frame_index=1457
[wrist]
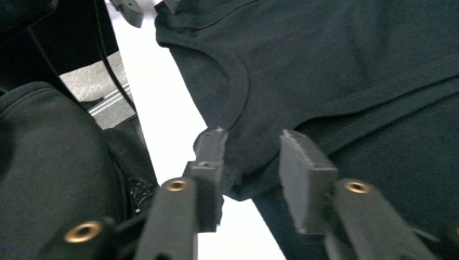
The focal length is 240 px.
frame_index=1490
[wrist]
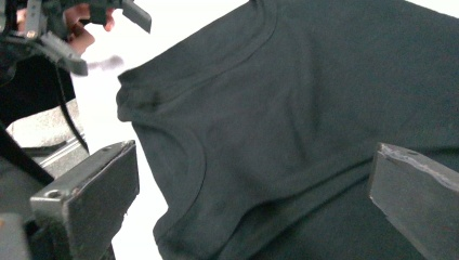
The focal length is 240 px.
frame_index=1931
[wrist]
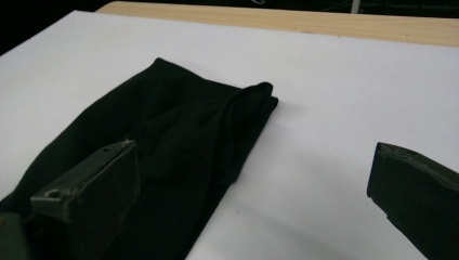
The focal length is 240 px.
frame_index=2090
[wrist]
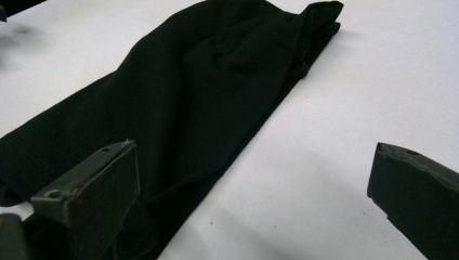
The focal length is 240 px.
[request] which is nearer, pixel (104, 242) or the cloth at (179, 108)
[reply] pixel (104, 242)
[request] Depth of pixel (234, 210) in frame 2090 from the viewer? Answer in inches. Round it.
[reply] 6
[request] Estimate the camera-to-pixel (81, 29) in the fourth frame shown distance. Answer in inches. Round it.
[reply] 15
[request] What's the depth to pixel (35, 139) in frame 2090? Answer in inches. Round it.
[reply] 8
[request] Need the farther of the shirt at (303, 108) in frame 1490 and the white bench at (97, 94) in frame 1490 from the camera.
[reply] white bench
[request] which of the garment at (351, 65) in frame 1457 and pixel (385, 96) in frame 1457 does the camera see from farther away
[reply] garment at (351, 65) in frame 1457
